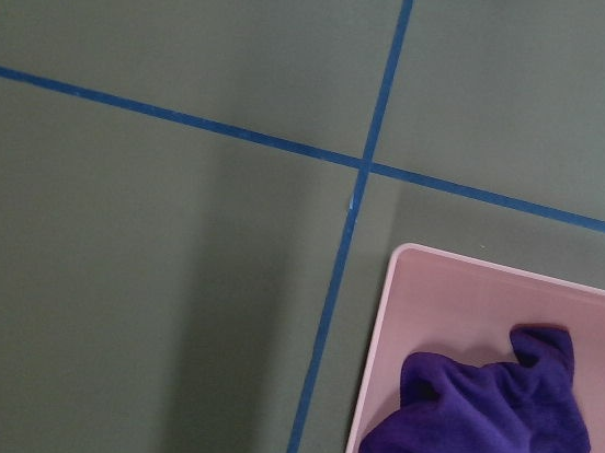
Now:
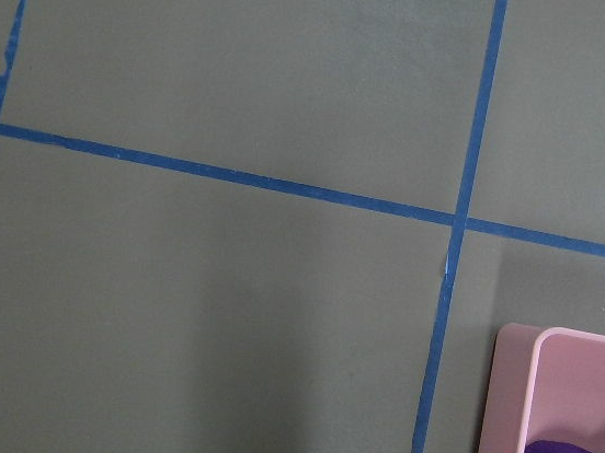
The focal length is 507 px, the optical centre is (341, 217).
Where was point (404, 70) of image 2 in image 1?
[327, 32]
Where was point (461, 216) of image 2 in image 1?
[367, 160]
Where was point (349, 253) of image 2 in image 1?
[269, 187]
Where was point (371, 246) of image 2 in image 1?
[288, 182]
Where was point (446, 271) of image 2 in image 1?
[351, 207]
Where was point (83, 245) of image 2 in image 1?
[44, 169]
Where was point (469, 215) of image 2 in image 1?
[374, 160]
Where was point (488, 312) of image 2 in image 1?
[384, 243]
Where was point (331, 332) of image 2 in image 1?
[250, 252]
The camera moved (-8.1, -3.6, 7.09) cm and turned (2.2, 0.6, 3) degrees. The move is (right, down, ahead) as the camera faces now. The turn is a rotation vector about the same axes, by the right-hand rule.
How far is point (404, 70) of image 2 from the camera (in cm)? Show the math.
Same point in image 1: (327, 32)
Lens distortion: small
Corrected for the turn = (327, 32) rotated by (-2.2, -0.6, -3) degrees = (313, 55)
Shift in x = 313 - 404 = -91 px
Pixels from centre = 313 - 341 = -28 px
Depth = (focal length * move right - pixels from centre * move ahead) / shift = (507 * (-8.1) - (-28) * 7.09) / (-91) = (-4106.7 - (-198.52)) / (-91) = -3908.18 / (-91) = 42.9 cm
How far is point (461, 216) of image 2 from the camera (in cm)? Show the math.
Same point in image 1: (367, 160)
Lens distortion: small
Corrected for the turn = (367, 160) rotated by (-2.2, -0.6, -3) degrees = (359, 179)
Shift in x = 359 - 461 = -102 px
Pixels from centre = 359 - 341 = 18 px
Depth = (focal length * move right - pixels from centre * move ahead) / shift = (507 * (-8.1) - 18 * 7.09) / (-102) = (-4106.7 - 127.62) / (-102) = -4234.32 / (-102) = 41.5 cm
